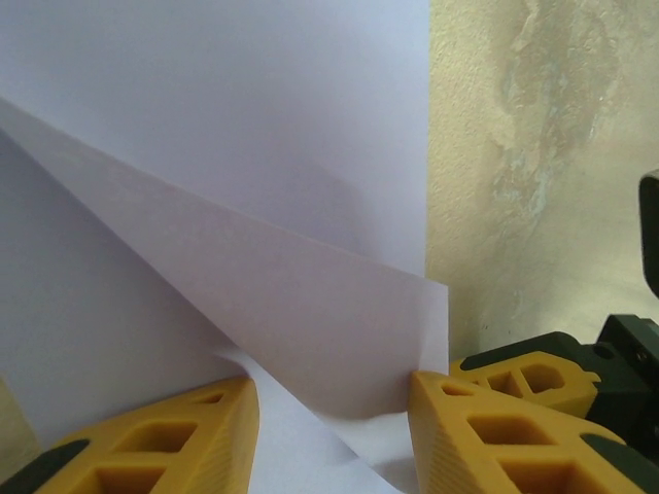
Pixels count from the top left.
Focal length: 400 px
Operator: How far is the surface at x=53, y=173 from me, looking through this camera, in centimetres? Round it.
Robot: approximately 6 centimetres
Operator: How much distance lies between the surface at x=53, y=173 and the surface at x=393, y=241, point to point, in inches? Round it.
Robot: approximately 3 inches
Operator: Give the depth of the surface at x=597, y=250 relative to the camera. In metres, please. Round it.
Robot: approximately 0.21 metres
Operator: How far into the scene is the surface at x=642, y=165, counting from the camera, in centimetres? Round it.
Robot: approximately 21 centimetres
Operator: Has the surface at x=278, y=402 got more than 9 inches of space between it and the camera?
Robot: no
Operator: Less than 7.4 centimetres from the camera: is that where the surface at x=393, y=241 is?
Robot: no
